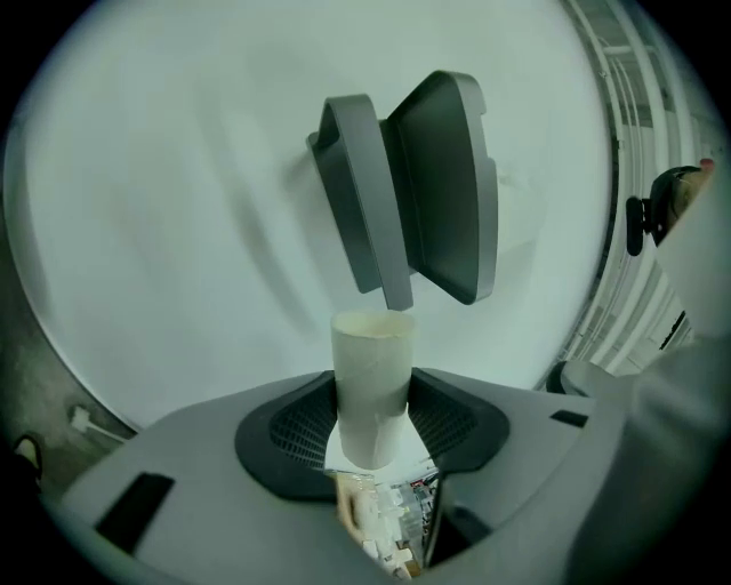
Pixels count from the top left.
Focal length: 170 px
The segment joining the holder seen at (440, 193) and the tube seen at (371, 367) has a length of 5.0 in.
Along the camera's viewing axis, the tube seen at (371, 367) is 2.8 in out.
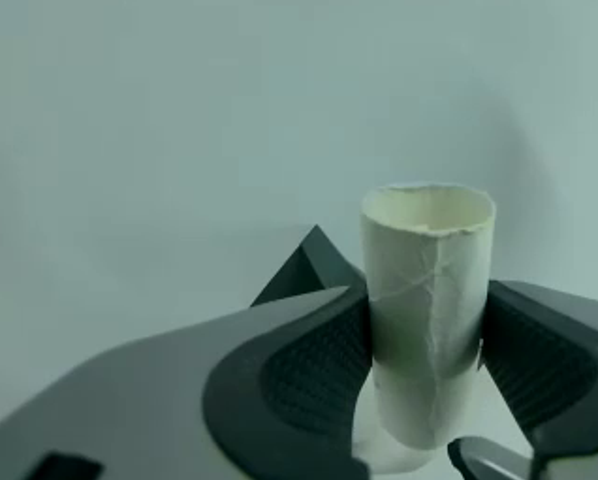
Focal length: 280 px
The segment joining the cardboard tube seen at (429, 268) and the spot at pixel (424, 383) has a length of 2.1 in.
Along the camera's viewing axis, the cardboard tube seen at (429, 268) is 2.9 in out.
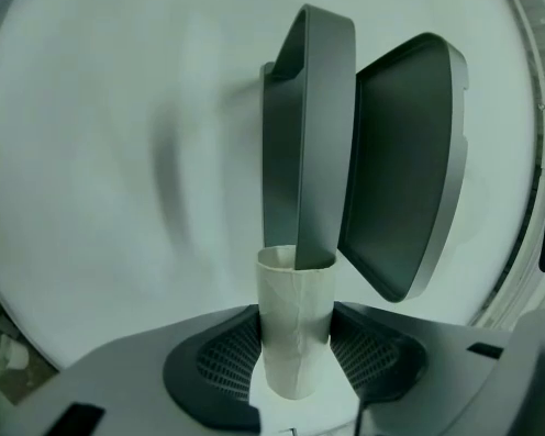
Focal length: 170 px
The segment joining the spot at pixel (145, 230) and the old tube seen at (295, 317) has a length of 5.4 in.
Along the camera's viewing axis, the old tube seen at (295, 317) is 2.7 in out.
